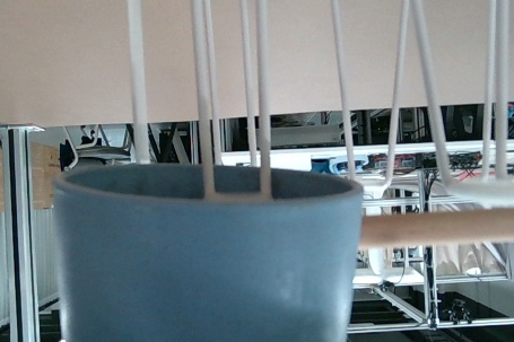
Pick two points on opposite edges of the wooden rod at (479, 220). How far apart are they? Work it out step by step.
Real span ~ 1.2 cm
Edge pixels: (479, 210), (481, 240)
Span in pixels = sqrt((481 - 479)**2 + (240 - 210)**2) = 30 px
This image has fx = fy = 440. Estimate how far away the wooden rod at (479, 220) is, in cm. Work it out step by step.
Depth = focal length * real span / span in pixels = 440 * 1.2 / 30 = 17.6 cm
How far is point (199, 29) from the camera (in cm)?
33.7
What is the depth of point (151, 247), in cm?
7.8
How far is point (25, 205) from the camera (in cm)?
86.0
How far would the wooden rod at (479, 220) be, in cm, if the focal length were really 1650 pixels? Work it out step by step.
Depth = focal length * real span / span in pixels = 1650 * 1.2 / 30 = 66.0 cm
